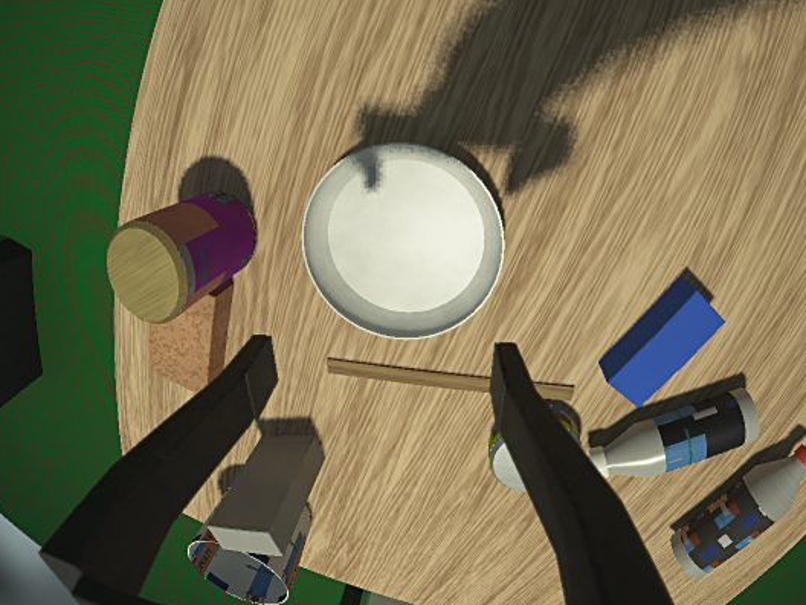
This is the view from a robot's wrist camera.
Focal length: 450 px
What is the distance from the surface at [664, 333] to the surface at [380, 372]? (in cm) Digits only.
24

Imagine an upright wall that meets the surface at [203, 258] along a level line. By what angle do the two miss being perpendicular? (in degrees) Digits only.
90

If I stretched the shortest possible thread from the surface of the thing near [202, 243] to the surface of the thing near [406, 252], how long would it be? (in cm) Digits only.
5

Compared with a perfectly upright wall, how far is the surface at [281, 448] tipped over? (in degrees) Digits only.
0

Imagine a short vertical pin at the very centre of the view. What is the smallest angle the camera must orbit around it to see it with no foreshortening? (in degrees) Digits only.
65

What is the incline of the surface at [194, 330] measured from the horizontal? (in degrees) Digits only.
0

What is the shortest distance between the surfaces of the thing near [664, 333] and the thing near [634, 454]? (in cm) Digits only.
3

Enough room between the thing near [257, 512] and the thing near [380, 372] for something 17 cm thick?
No.

